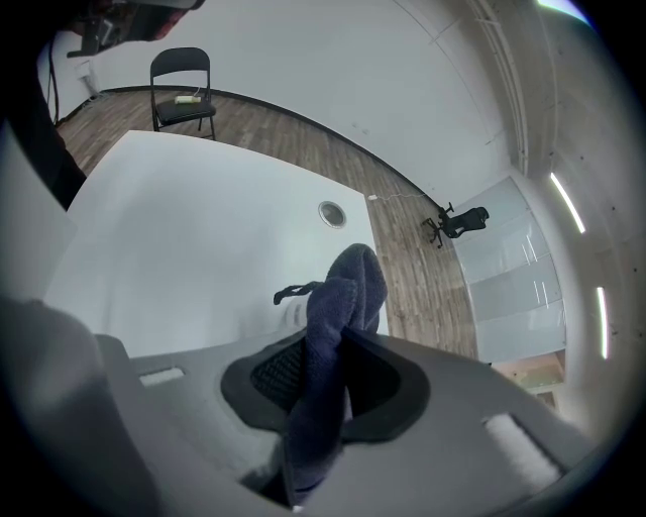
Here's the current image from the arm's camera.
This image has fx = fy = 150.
In this image, the depth of point (253, 200) is roughly 222mm.
From the lens, point (222, 253) is about 174mm away.
As for the disc at (332, 214) and the cloth at (355, 275), the farther away is the disc.
From the viewpoint of this photo, point (282, 144) is 1423mm away.
The distance from the camera to point (422, 179) is 2786mm.
Seen from the camera, point (413, 141) lies at a depth of 2061mm.
